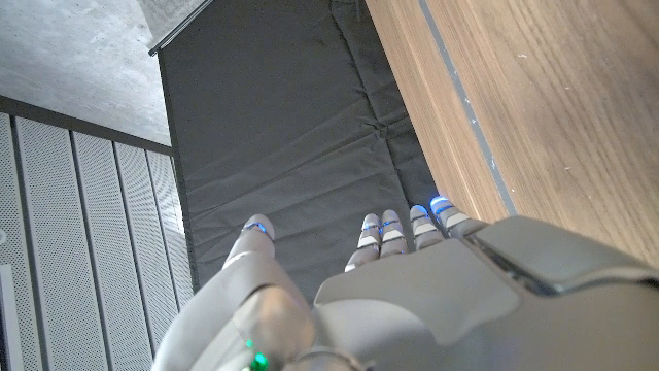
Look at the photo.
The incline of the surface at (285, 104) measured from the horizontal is 83°.
